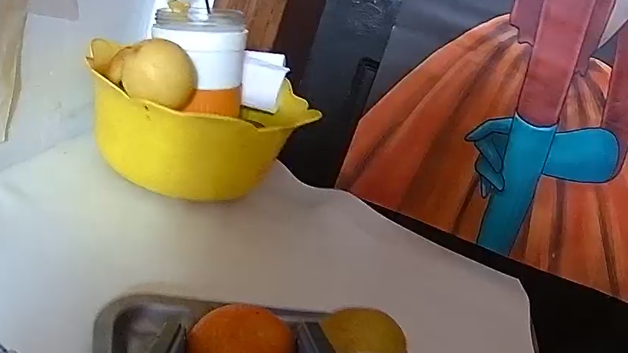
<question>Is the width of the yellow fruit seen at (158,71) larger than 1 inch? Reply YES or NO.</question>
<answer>YES.</answer>
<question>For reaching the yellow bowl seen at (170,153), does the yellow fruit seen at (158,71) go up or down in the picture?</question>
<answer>Down.</answer>
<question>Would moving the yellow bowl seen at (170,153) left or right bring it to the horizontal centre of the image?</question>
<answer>Right.</answer>
